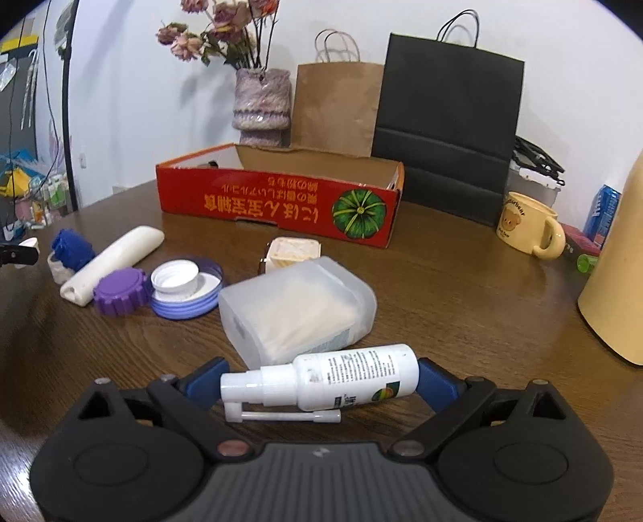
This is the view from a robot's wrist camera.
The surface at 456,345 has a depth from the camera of 0.213 m.
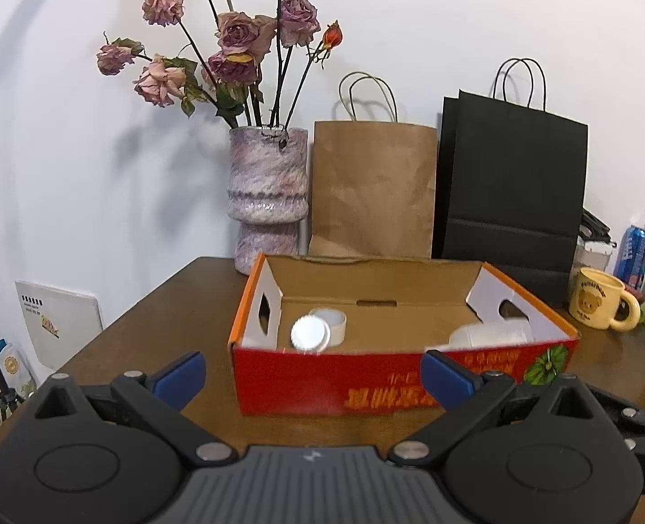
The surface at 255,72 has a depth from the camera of 0.386 m.
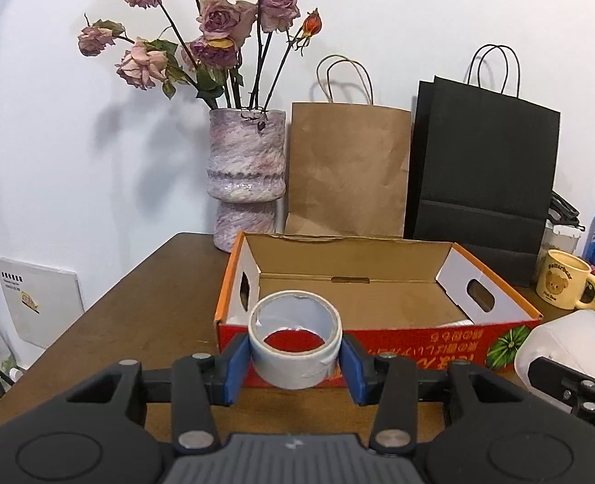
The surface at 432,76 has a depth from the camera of 0.531 m.
